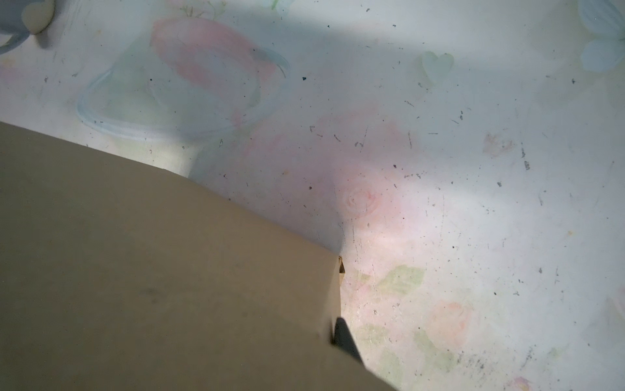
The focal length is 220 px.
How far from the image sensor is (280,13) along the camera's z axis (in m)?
0.261

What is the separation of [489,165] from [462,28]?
5.65 inches

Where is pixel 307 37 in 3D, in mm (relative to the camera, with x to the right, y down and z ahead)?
(-13, -182, 257)

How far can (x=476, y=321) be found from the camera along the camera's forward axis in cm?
23.1

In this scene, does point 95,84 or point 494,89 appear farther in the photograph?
point 95,84

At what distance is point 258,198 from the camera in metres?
0.256

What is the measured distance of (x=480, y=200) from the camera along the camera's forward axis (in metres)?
0.234

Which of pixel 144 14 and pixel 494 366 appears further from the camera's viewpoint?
pixel 144 14

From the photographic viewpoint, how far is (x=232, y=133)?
0.262 metres

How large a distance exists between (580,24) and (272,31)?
32.8cm

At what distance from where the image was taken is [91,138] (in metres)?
0.279

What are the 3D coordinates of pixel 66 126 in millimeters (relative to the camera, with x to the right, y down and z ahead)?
(-323, -94, 283)

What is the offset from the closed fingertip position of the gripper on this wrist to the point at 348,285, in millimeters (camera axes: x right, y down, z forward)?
(35, 33, 149)

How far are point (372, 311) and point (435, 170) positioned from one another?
6.21 inches

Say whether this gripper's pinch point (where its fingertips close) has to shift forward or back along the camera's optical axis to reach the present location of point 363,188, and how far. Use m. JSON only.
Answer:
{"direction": "forward", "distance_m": 0.151}

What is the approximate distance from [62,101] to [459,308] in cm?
53.2

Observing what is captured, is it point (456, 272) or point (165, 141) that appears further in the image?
point (165, 141)

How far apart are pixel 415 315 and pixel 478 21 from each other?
30.5cm

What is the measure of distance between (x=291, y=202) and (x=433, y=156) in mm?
163

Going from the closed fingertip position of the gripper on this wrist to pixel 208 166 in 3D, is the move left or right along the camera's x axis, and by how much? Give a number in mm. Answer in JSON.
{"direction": "left", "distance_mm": 130}

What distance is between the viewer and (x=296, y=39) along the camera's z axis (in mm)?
258

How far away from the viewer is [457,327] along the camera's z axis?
0.232 meters

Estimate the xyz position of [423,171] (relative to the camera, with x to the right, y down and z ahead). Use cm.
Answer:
(11.4, -3.4, 24.0)

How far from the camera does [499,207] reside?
0.760 ft

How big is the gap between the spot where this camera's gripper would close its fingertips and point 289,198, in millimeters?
171
